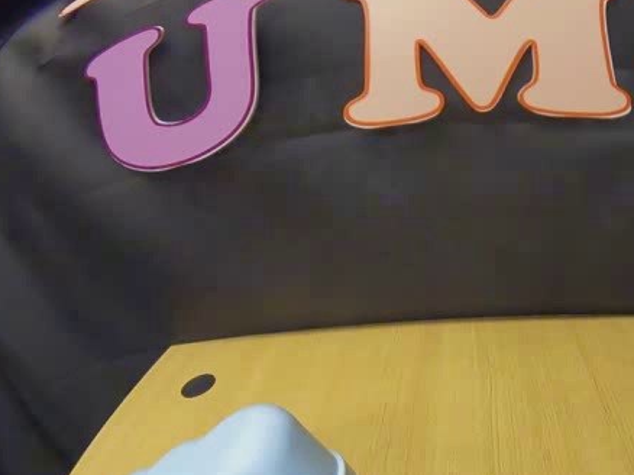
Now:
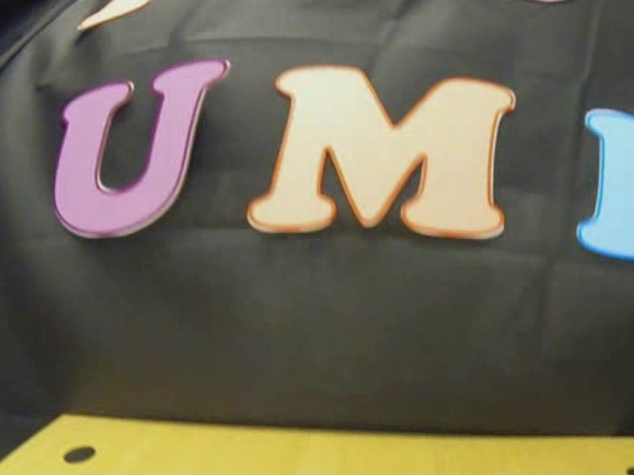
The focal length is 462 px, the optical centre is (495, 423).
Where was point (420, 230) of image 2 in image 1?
[541, 113]
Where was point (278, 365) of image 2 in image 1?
[404, 261]
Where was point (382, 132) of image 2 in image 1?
[479, 22]
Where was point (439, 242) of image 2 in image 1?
[563, 124]
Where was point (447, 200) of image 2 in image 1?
[566, 82]
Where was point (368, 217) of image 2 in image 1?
[482, 103]
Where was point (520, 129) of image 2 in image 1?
[628, 16]
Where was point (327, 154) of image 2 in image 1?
[421, 47]
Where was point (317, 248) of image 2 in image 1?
[429, 140]
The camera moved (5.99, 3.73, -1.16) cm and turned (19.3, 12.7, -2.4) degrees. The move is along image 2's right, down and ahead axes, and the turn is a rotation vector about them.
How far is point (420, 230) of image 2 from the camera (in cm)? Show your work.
Same point in image 1: (541, 113)
Lens distortion: too large to triangulate
Estimated depth ≈ 57.6 cm
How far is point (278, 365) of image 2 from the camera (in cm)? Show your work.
Same point in image 1: (404, 261)
Lens distortion: too large to triangulate
Estimated depth ≈ 59.9 cm
